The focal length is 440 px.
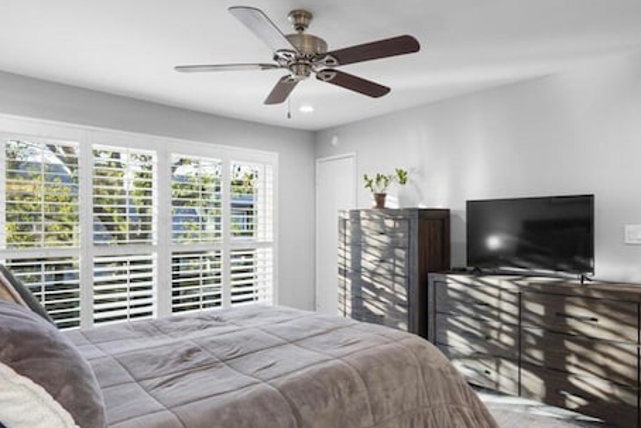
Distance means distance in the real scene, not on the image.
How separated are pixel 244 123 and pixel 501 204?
2.94 meters

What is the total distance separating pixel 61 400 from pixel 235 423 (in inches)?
19.4

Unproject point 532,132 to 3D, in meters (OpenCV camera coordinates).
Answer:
(1.78, -0.68, 3.66)

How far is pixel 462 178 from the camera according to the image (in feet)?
13.6

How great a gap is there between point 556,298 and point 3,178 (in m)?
4.24

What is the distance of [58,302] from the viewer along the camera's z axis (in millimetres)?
3755

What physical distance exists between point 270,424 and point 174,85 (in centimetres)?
328

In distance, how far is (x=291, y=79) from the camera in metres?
2.61

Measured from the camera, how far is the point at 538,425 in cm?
285

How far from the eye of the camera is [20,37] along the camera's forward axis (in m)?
3.00

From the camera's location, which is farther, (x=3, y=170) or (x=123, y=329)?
(x=3, y=170)

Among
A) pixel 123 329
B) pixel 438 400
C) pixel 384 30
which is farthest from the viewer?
pixel 384 30

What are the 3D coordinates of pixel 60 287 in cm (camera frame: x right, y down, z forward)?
(-219, 63, 378)

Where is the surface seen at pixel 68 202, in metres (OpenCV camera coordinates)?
(-2.13, -0.08, 3.84)

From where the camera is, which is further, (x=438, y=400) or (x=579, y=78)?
(x=579, y=78)

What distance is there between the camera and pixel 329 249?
549cm

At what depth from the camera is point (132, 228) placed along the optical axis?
4.18m

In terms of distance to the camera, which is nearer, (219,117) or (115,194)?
(115,194)

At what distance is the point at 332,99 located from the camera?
4.27 meters

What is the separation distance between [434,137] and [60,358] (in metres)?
3.87

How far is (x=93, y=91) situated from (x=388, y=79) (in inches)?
103

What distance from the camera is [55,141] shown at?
3.84 meters

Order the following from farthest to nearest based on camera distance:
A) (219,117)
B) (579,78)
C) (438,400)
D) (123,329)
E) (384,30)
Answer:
(219,117) > (579,78) > (384,30) > (123,329) > (438,400)
